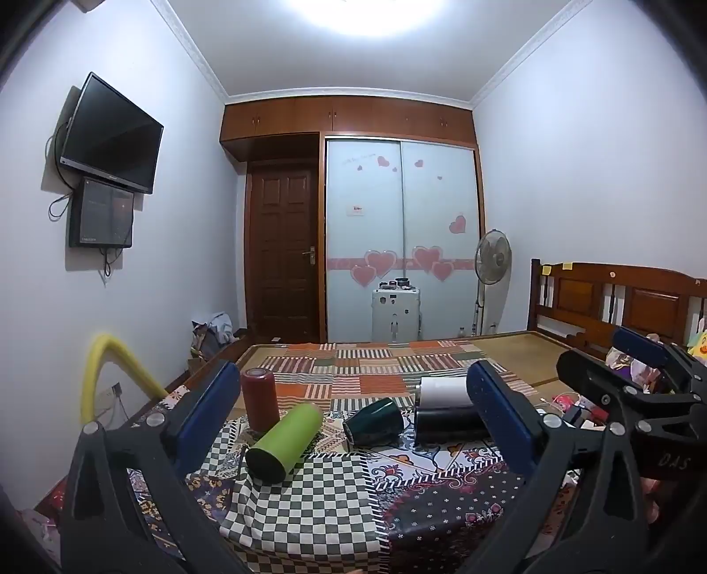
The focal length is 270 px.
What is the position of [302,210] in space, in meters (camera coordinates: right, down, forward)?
(-0.560, -0.803, 2.848)

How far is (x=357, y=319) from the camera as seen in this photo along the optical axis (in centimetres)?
237.7

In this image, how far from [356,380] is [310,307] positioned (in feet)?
6.267

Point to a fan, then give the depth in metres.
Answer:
[492, 261], 1.856 metres

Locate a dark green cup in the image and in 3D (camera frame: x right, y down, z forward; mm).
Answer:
(373, 422), at (30, 219, 391)

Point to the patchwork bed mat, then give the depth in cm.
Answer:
(375,367), 120.3 cm

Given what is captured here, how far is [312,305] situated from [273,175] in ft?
5.022

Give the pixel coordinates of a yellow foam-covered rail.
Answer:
(91, 375)

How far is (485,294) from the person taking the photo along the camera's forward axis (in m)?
2.357

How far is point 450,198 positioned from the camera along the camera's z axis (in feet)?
7.627

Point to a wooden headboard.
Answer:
(618, 300)

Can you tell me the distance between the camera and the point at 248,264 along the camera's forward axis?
284.7cm

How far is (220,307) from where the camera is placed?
7.760 ft

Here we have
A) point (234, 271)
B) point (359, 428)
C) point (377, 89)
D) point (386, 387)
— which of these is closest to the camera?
point (359, 428)

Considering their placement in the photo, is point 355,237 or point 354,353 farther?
point 355,237

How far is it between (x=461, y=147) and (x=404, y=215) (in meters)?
0.957

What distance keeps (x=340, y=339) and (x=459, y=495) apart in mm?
2156

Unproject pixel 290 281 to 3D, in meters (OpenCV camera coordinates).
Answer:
(-0.698, -0.025, 2.896)

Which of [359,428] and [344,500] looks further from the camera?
[359,428]

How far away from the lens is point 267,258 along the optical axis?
2.872 meters

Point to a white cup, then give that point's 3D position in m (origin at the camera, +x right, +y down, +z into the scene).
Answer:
(444, 392), at (0.162, 0.195, 0.444)

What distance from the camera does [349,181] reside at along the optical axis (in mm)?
2291

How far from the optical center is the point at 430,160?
7.502 ft
